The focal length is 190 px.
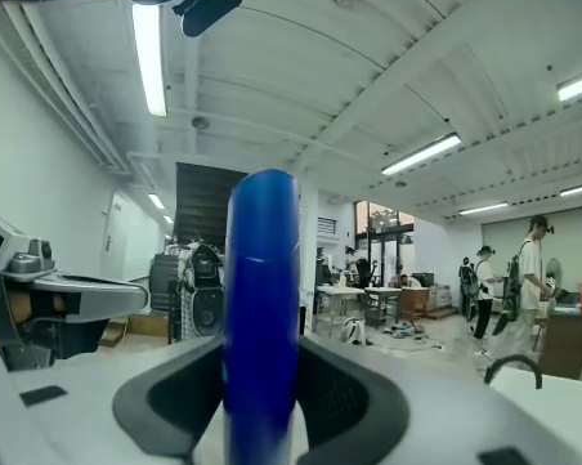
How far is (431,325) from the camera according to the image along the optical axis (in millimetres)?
3656

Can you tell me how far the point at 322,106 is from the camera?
7.023 ft

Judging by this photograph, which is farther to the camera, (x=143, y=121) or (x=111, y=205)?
(x=111, y=205)

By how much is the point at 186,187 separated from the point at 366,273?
4889 mm

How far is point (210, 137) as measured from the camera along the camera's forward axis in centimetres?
261.1

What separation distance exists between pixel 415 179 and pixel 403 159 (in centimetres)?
148.0

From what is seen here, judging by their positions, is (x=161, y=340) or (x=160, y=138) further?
(x=160, y=138)

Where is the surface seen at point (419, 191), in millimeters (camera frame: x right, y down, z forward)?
(2967, -950, 4162)

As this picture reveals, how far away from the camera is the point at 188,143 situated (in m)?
2.48

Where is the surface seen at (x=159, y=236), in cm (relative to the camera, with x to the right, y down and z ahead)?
(-415.6, 9.8, 528.1)

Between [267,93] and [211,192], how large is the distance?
92.55 inches

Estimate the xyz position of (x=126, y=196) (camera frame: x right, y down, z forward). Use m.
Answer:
(-3.771, -0.893, 3.526)

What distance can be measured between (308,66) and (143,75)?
1.50 m

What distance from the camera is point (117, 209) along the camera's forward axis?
10.449ft

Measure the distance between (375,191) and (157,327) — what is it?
4.88 m

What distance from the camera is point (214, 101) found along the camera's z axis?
195.3 cm

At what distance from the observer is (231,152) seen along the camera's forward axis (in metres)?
3.04

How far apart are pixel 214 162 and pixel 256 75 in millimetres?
1696

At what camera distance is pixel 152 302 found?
233.0 centimetres

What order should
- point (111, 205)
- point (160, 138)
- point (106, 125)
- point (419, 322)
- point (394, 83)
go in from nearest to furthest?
1. point (394, 83)
2. point (106, 125)
3. point (160, 138)
4. point (111, 205)
5. point (419, 322)

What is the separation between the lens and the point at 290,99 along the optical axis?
2.04 meters

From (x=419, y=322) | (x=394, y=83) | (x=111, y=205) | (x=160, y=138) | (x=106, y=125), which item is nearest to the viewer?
(x=394, y=83)

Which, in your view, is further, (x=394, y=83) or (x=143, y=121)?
(x=143, y=121)
